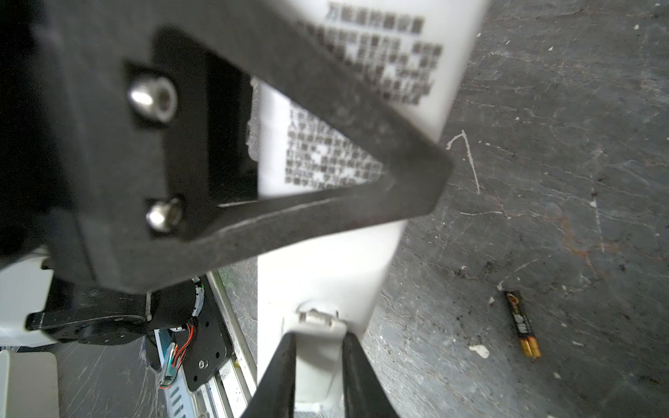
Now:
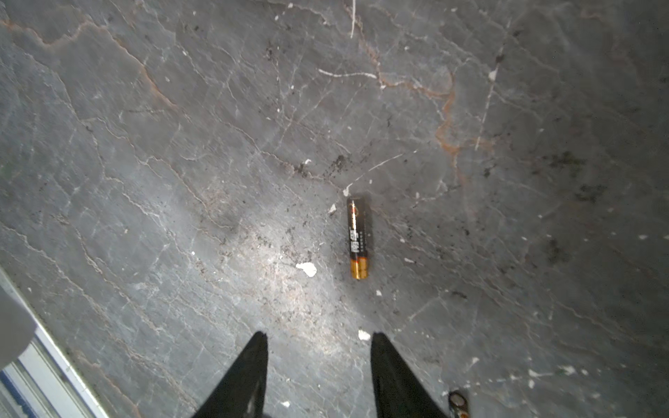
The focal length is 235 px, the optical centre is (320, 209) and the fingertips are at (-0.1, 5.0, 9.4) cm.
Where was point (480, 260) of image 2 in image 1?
[656, 344]
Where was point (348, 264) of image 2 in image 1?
[518, 346]
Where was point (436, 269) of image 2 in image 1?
[609, 352]
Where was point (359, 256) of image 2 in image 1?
[529, 336]
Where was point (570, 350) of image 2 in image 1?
out of view
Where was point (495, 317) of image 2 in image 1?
out of view
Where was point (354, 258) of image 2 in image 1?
[524, 338]
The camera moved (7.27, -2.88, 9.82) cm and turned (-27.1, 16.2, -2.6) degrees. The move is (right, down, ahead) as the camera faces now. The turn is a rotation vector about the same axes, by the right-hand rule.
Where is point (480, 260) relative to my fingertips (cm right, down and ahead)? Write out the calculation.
Same point in image 1: (656, 344)
Lens distortion: small, but non-square pixels can throw off triangulation
Depth ≈ 13.2 cm
Right of the camera ≈ 9.0 cm
Down from the camera ≈ 2.7 cm
Offset = (right, down, depth) − fingertips = (9.0, 2.7, 13.2) − (-0.1, 5.0, 9.4) = (9.1, -2.3, 3.8) cm
Would closing now pinch that exact spot? no
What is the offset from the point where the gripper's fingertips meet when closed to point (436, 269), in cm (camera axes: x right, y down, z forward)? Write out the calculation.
Same point in image 1: (609, 352)
Lens distortion: small, but non-square pixels can throw off triangulation
Depth ≈ 13.6 cm
Right of the camera ≈ 6.7 cm
Down from the camera ≈ 3.3 cm
Offset = (right, down, depth) − fingertips = (6.7, 3.3, 13.6) − (-0.1, 5.0, 9.4) = (6.8, -1.7, 4.2) cm
Would closing now pinch that exact spot? no
